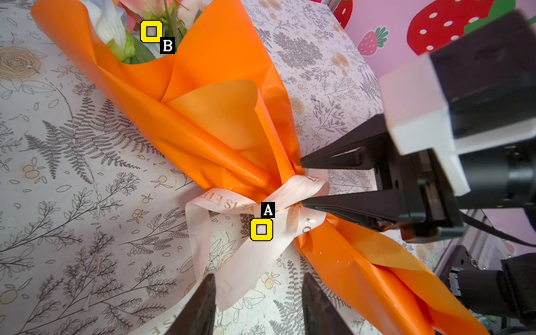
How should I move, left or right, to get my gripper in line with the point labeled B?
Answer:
Left
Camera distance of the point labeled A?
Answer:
Approximately 15.2 cm
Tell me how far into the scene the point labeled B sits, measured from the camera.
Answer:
Approximately 19.8 cm
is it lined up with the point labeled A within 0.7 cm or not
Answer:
No
